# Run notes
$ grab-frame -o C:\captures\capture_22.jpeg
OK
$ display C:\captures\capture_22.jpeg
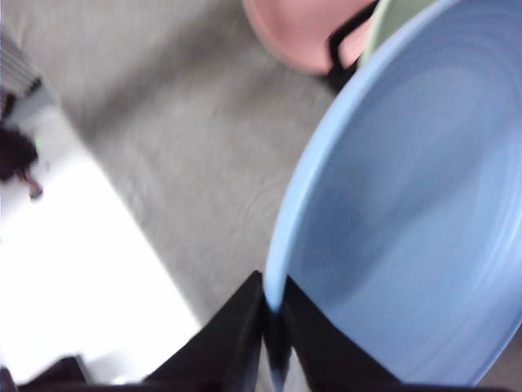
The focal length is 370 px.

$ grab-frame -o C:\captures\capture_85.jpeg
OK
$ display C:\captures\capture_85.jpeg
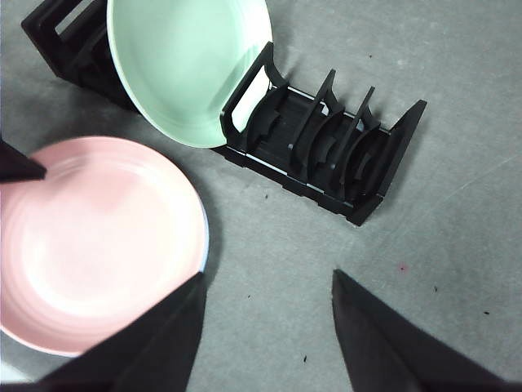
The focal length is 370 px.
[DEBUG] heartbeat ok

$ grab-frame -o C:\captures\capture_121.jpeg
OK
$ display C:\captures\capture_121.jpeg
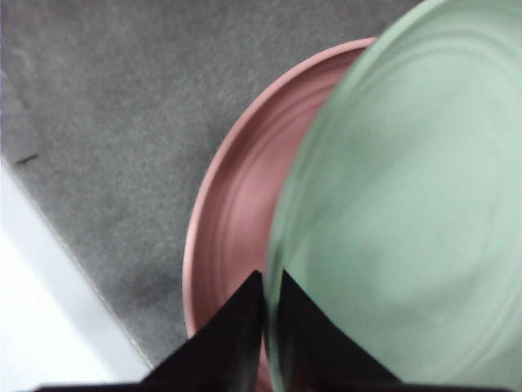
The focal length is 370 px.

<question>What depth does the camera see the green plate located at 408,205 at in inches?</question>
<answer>5.8</answer>
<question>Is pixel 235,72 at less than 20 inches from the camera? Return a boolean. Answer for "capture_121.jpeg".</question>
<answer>True</answer>
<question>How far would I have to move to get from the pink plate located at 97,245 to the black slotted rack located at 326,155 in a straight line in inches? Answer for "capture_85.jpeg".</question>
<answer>10.0</answer>
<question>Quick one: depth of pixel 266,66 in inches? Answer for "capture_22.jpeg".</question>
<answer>17.7</answer>
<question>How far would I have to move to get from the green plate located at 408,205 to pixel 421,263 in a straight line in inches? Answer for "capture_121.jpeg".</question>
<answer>1.2</answer>
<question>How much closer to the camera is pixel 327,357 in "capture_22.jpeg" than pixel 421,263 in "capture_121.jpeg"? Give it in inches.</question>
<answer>3.5</answer>
